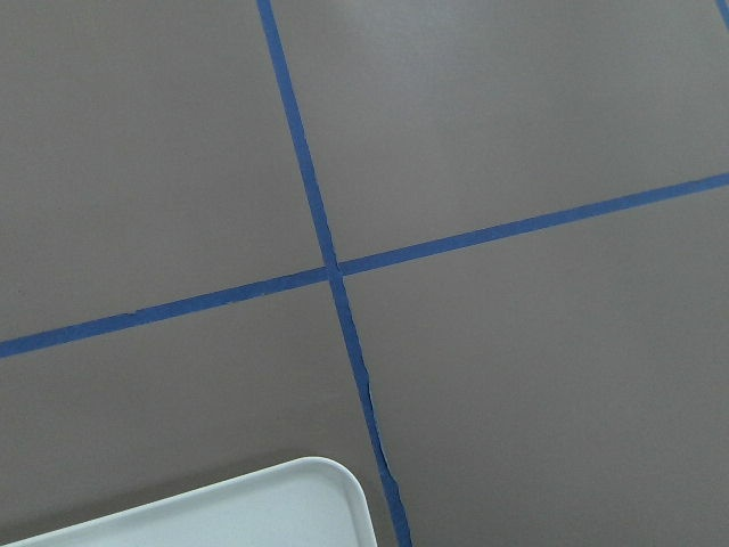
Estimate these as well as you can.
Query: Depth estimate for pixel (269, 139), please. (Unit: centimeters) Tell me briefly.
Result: About 38 cm.
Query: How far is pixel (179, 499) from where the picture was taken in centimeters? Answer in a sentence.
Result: Its depth is about 32 cm.
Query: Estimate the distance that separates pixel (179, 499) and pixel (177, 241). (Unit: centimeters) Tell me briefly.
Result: ~16 cm
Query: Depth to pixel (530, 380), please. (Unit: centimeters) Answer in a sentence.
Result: Pixel (530, 380) sits about 37 cm away.
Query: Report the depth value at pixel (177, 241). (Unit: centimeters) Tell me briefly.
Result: About 35 cm.
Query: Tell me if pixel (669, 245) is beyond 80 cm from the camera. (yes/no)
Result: no
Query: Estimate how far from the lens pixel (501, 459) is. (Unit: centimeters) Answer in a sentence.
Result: The camera is 36 cm from pixel (501, 459).
